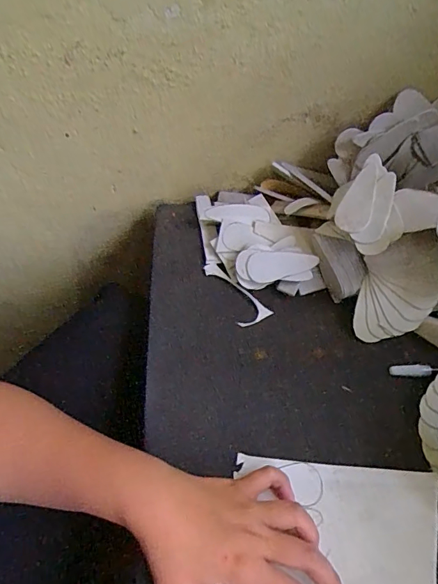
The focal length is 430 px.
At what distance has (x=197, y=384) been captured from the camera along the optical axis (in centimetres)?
39.3

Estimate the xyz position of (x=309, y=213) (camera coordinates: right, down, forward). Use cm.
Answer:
(9.9, -8.6, 46.7)

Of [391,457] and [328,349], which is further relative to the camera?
[328,349]

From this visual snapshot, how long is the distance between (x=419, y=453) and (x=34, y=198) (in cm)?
48.2

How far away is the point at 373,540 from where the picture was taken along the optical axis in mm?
331

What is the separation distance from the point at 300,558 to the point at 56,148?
0.438 metres

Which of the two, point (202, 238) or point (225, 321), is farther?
point (202, 238)

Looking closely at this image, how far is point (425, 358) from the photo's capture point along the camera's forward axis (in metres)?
0.407

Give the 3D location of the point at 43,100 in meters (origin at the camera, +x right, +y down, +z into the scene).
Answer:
(-0.171, -0.186, 0.417)

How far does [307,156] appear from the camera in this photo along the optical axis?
0.493 m

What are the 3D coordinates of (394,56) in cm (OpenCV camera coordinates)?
(16.9, -22.7, 40.8)

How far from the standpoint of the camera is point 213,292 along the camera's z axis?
442mm

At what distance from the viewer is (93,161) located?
0.475 meters

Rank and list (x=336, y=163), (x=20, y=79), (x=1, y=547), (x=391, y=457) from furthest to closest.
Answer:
(x=336, y=163)
(x=20, y=79)
(x=391, y=457)
(x=1, y=547)

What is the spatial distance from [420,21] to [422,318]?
10.75 inches

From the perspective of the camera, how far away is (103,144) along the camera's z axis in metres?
0.459

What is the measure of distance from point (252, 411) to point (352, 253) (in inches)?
7.05

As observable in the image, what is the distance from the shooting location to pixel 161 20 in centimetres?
35.9

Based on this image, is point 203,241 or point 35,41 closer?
point 35,41

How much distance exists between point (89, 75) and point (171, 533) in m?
0.391

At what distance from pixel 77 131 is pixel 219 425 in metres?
0.327

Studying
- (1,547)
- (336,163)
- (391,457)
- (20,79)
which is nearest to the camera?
(1,547)

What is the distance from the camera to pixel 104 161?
1.563 feet
